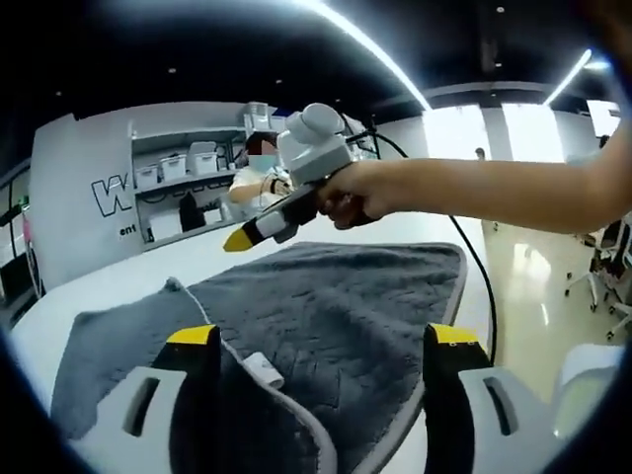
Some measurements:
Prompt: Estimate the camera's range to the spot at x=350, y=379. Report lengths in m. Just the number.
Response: 0.11

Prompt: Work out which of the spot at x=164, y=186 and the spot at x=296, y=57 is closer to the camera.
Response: spot at x=164, y=186

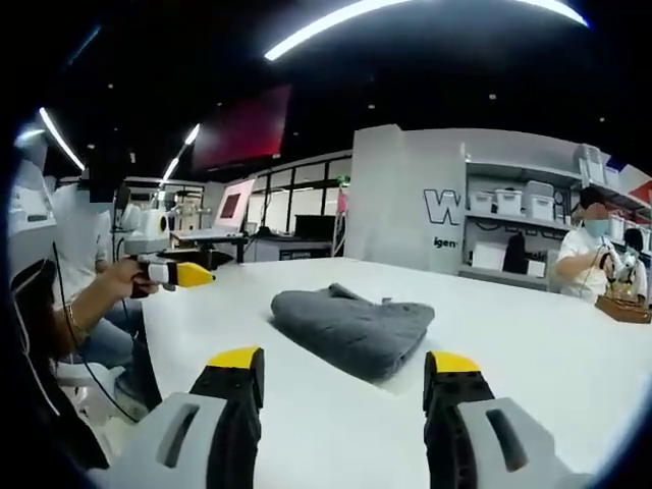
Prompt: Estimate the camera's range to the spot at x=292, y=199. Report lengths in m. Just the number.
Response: 4.71

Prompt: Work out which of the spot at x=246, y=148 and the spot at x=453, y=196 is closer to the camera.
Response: spot at x=246, y=148

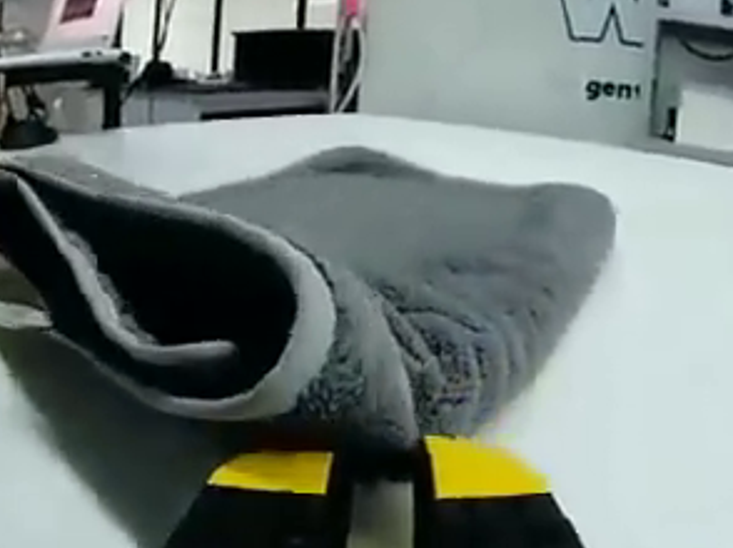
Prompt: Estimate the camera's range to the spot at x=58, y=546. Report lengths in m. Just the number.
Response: 0.10

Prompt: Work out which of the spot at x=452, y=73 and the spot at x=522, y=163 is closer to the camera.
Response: spot at x=522, y=163

